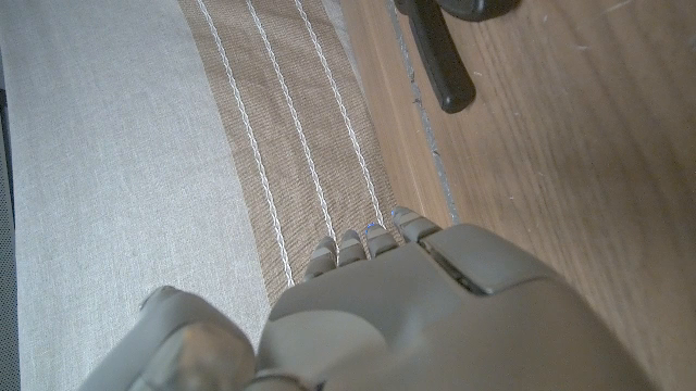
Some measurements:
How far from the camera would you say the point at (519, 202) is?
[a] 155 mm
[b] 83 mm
[a]
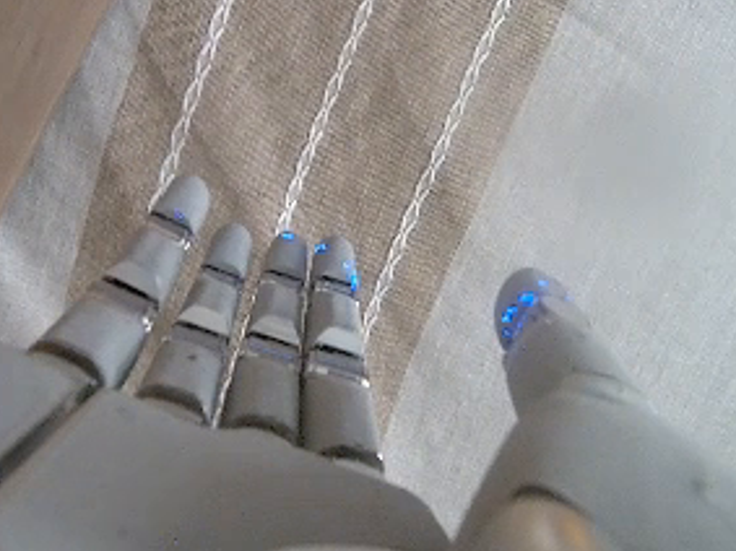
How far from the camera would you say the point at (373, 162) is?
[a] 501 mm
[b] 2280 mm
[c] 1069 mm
[a]
